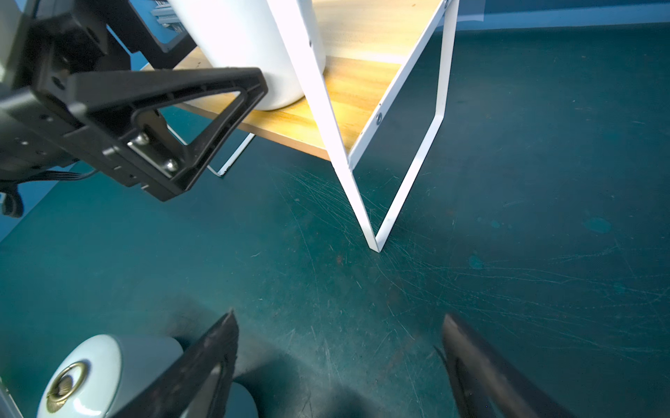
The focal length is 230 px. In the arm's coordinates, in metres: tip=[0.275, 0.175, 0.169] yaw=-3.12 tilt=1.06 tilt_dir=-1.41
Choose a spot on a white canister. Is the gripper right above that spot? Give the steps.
White canister: pixel (233, 29)
Spot straight below the gripper: (374, 352)
Offset right in the image: about -0.043 m
Offset up in the image: about 0.132 m
Image right, in the arm's axes = (cos(yaw), sin(yaw)) = (cos(-3.12), sin(-3.12)) = (-1.000, -0.022)
Image up, in the arm's axes = (-sin(yaw), cos(yaw)) = (0.022, -1.000)
Move = offset right * image right + offset up * image up = -0.043 * (-1.000, -0.022) + 0.132 * (0.022, -1.000) = (0.046, -0.131) m
New position = tip + move = (0.275, 0.175) + (0.046, -0.131) = (0.321, 0.044) m
Length of the move = sqrt(0.046^2 + (-0.131)^2) = 0.139 m
Lined up (within 0.02 m)? 0.139 >= 0.02, so no
